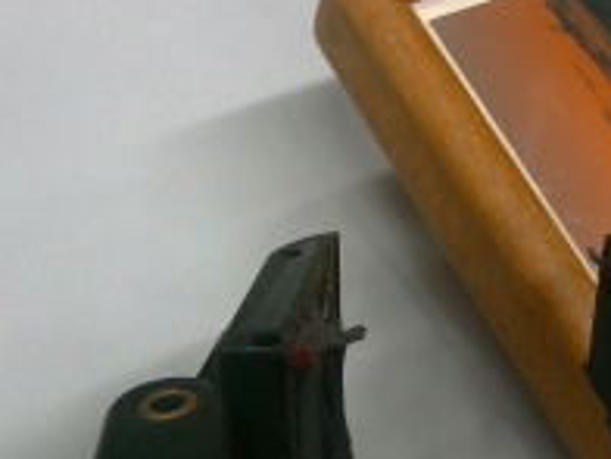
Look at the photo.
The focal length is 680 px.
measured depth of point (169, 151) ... 18.8 centimeters
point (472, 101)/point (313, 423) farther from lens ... point (472, 101)
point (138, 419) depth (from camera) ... 6.9 centimeters
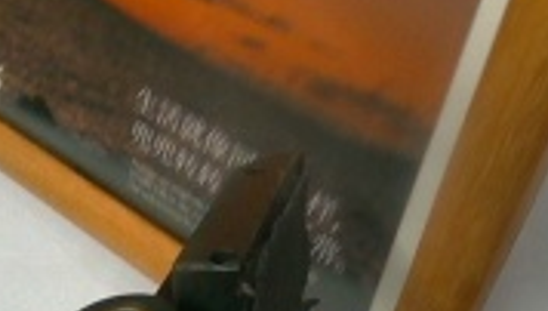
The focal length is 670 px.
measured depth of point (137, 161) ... 17.3 centimeters
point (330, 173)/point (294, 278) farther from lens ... point (330, 173)
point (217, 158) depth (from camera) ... 15.2 centimeters
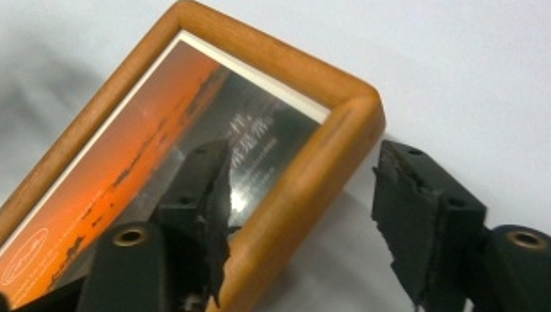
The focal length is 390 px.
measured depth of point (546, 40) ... 20.5 centimeters
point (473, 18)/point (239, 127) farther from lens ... point (473, 18)
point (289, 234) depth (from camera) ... 12.8 centimeters
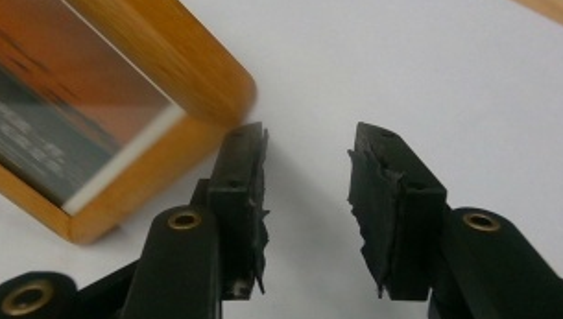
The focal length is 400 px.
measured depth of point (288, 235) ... 19.2 centimeters
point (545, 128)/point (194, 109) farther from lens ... point (545, 128)
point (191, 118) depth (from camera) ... 11.5 centimeters
